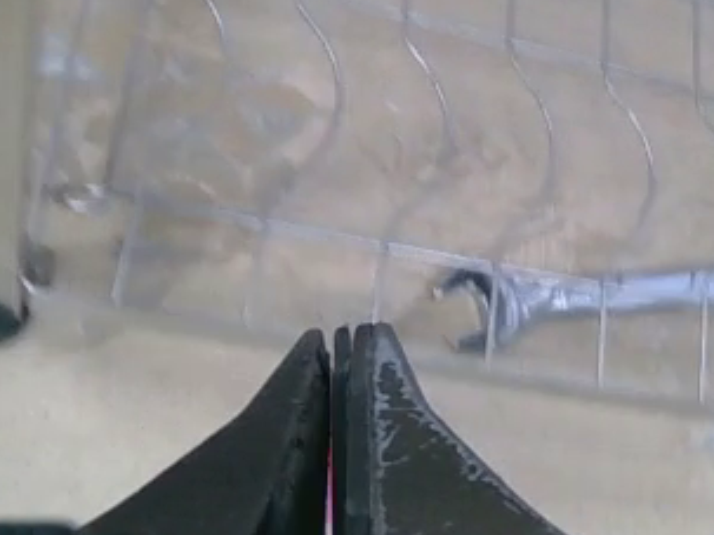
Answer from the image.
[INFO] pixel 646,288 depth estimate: 38.8 cm
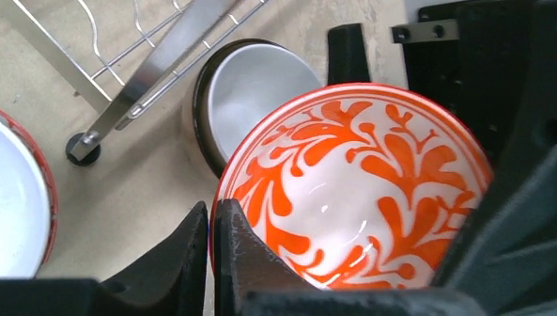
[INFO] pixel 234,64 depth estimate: 29.5 cm
